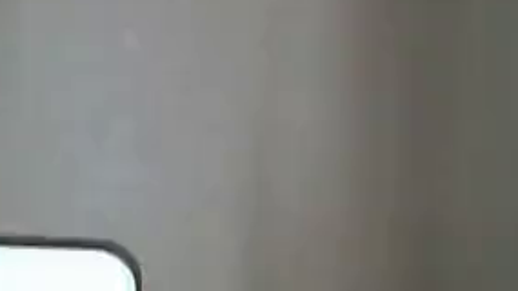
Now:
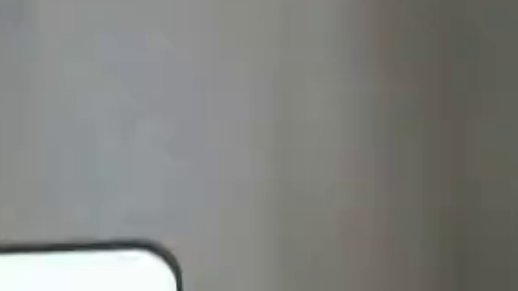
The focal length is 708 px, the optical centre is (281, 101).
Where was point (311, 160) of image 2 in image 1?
[280, 175]
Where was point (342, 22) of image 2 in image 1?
[321, 41]
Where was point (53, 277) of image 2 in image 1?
[12, 271]
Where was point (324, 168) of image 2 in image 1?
[292, 183]
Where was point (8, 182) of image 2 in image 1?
out of view
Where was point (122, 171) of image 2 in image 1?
[91, 171]
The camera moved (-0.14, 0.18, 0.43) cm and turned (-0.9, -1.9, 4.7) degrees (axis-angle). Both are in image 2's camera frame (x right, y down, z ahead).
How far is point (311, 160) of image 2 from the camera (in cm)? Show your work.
Same point in image 1: (280, 175)
Lens distortion: small
Without the rotation = (280, 175) rotated by (0.9, 1.9, -4.7) degrees = (309, 163)
Disparity in y = 163 - 160 = 3 px, too small to triangulate
Estimated depth ~ 58.6 cm
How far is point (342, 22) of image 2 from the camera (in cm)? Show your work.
Same point in image 1: (321, 41)
Lens distortion: small
Without the rotation = (321, 41) rotated by (0.9, 1.9, -4.7) degrees = (339, 26)
Disparity in y = 26 - 22 = 4 px, too small to triangulate
Estimated depth ~ 56.1 cm
